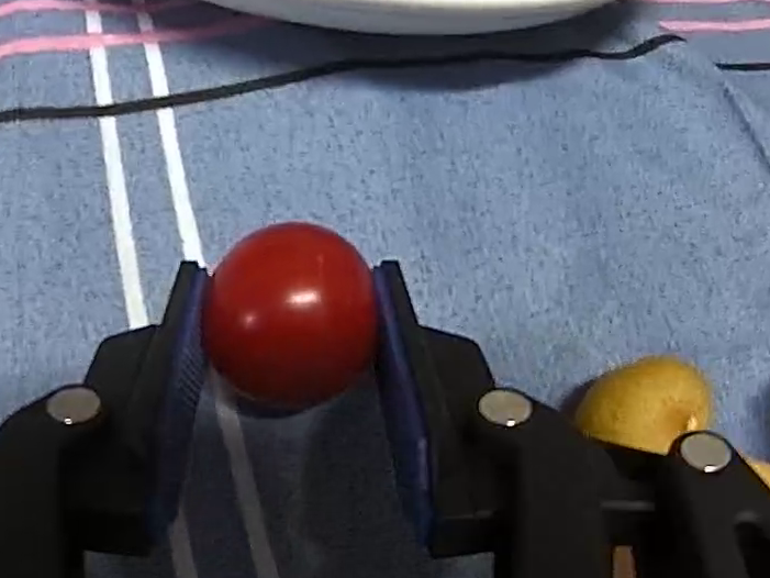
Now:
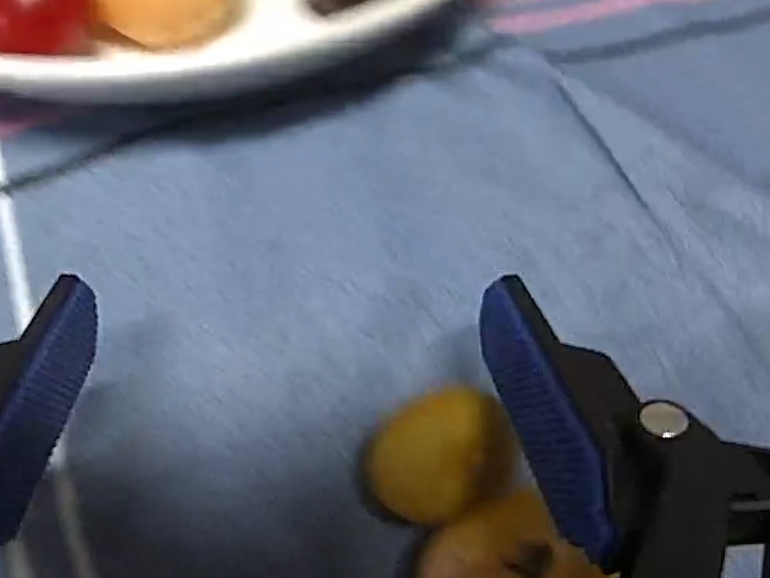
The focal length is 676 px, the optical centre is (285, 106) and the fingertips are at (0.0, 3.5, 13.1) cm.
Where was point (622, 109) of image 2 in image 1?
out of view
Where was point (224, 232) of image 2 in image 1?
[417, 180]
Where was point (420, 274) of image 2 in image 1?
[605, 250]
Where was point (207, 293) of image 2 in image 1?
[399, 242]
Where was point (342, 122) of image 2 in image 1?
[526, 88]
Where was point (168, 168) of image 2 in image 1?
[355, 105]
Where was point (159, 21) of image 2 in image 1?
out of view
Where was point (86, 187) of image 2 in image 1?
[263, 112]
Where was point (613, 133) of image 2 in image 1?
[768, 142]
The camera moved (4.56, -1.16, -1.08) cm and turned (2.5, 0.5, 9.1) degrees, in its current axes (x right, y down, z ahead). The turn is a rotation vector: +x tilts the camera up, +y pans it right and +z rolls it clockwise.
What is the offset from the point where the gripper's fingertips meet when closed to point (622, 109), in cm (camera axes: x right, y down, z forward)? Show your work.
In image 1: out of view, so can't triangulate
Depth ≈ 17.2 cm
Right of the camera ≈ 9.4 cm
Down from the camera ≈ 0.1 cm
Offset = (right, down, depth) - fingertips = (9.4, 0.1, 17.2) - (0.0, 3.5, 13.1) = (9.4, -3.4, 4.1) cm
Would closing now pinch that exact spot? no
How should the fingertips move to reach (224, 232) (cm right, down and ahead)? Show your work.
In image 1: (417, 180)
Lens distortion: small
Corrected for the turn = (417, 180) rotated by (-2.5, -0.5, -9.1) degrees = (424, 188)
Disparity in x = 424 - 224 = 200 px
Pixels from centre = 424 - 285 = 139 px
Depth = (focal length * move right - pixels from centre * move ahead) / disparity = (676 * 4.56 - 139 * (-1.08)) / 200 = (3082.56 - (-150.12)) / 200 = 3232.68 / 200 = 16.2 cm
Right of the camera = (x - centre x) * depth / focal length = (224 - 285) * 16.2 / 676 = -1.5 cm
Down from the camera = (y - centre y) * depth / focal length = (232 - 106) * 16.2 / 676 = 3.0 cm
Offset = (right, down, depth) - fingertips = (-1.5, 3.0, 16.2) - (0.0, 3.5, 13.1) = (-1.5, -0.5, 3.1) cm
Would closing now pinch that exact spot? no
